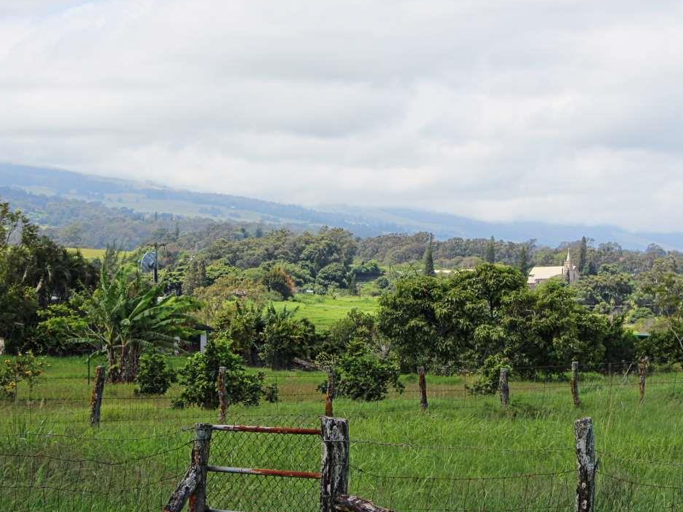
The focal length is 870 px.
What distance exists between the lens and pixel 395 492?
946 centimetres

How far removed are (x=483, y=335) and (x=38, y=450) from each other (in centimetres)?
2401

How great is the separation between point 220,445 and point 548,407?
814 cm

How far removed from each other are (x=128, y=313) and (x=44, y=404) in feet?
32.1

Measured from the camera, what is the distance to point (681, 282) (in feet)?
90.7

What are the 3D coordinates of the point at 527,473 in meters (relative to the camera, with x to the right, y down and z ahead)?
(2.37, 2.77, 11.24)

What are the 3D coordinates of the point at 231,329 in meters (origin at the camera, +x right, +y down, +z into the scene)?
(-5.18, 3.46, 41.12)

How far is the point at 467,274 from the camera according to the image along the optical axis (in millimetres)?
34292

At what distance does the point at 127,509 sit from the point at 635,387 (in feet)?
60.8

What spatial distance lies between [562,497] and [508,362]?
75.0 ft

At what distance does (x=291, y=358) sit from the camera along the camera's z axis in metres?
40.5

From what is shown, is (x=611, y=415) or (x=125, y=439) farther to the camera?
(x=611, y=415)

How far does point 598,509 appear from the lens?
29.6ft

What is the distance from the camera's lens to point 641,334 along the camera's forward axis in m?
51.9

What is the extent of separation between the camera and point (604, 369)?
128ft

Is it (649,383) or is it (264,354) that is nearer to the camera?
(649,383)

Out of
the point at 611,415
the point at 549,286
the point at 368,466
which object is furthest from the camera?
the point at 549,286

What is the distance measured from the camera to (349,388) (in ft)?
75.2

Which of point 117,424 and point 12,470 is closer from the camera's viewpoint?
point 12,470

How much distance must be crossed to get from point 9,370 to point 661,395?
644 inches

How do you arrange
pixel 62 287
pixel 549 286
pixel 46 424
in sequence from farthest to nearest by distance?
pixel 62 287, pixel 549 286, pixel 46 424

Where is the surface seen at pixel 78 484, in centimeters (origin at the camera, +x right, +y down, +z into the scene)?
(-282, 245, 938)

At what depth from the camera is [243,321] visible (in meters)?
41.1
